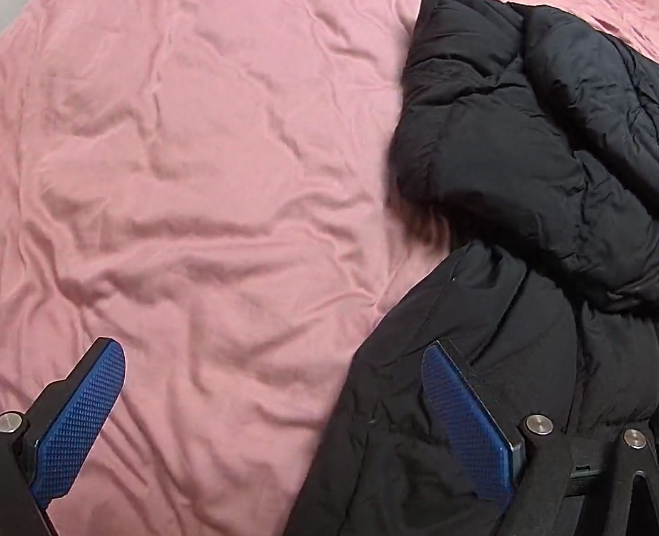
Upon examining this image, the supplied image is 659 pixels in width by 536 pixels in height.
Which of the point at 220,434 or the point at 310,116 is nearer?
the point at 220,434

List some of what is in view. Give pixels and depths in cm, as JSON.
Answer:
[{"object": "wrinkled pink duvet", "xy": [172, 182], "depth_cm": 27.6}, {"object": "black puffer coat", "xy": [579, 214], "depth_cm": 24.8}]

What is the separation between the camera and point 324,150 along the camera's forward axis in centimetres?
30.9

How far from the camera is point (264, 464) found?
22.8 cm

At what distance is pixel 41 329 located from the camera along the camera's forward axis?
0.227 metres

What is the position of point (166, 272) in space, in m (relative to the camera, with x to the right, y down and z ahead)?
(-0.114, 0.004, 0.254)

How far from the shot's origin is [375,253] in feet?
0.941

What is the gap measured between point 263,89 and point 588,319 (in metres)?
0.336

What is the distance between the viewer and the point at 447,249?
0.962 ft

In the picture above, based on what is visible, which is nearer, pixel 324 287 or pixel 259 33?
pixel 324 287

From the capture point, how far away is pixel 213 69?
0.316m

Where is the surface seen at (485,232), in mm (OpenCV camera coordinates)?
(120, -25, 277)

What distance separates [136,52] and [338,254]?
0.930ft

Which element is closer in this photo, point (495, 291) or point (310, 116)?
point (495, 291)

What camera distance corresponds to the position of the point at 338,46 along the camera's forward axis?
35.3 cm

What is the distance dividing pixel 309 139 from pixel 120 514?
33.0 centimetres

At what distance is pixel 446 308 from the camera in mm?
245

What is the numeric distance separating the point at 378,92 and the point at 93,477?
405 millimetres
